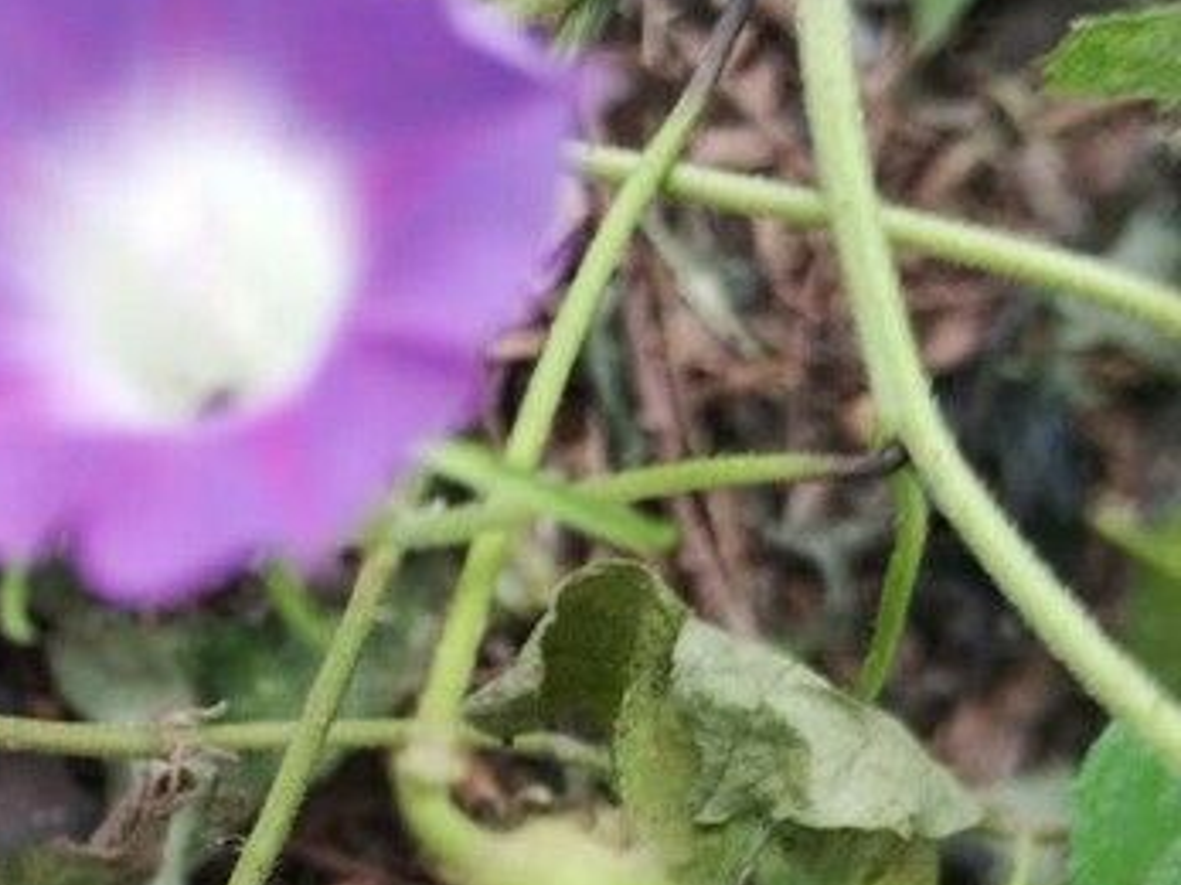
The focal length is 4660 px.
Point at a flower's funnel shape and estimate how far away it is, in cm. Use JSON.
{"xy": [131, 188], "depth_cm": 29.1}
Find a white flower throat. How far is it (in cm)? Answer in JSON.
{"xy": [185, 260], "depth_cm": 29.1}
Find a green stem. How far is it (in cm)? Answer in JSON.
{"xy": [539, 427], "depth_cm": 31.9}
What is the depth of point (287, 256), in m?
0.285
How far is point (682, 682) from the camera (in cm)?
35.7
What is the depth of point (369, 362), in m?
0.255
